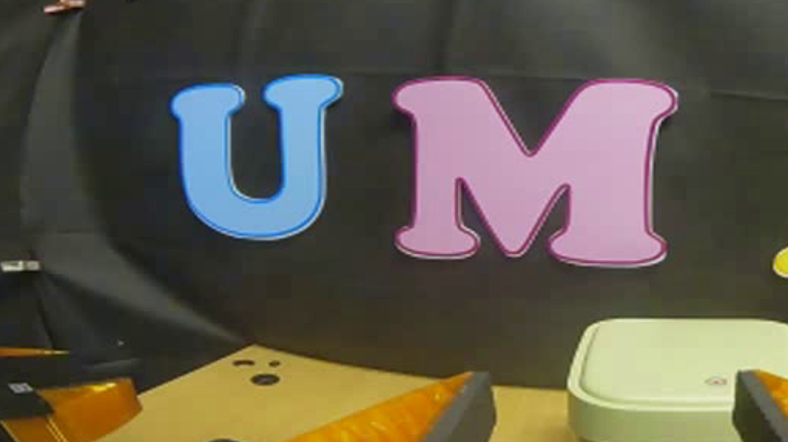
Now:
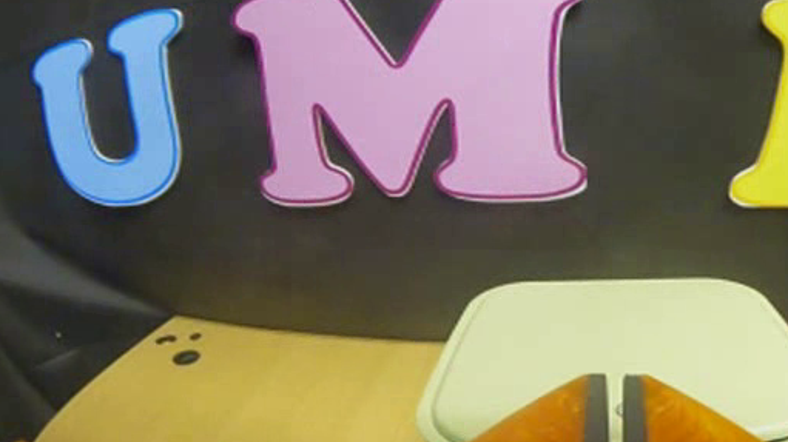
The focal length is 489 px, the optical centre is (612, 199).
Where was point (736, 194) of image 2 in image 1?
[779, 267]
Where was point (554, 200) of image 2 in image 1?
[638, 267]
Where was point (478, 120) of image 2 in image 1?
[588, 202]
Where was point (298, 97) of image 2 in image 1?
[445, 171]
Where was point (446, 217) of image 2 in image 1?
[548, 276]
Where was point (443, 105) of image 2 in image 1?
[562, 188]
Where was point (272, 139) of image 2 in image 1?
[415, 201]
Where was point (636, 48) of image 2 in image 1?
[709, 151]
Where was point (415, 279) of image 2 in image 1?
[511, 324]
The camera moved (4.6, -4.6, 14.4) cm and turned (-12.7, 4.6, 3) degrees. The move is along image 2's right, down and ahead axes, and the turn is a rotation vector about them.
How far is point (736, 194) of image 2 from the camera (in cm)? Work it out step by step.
In image 1: (779, 267)
Lens distortion: too large to triangulate
Depth by eye ≈ 53.1 cm
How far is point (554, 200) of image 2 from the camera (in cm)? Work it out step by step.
In image 1: (638, 267)
Lens distortion: too large to triangulate
Depth by eye ≈ 51.1 cm
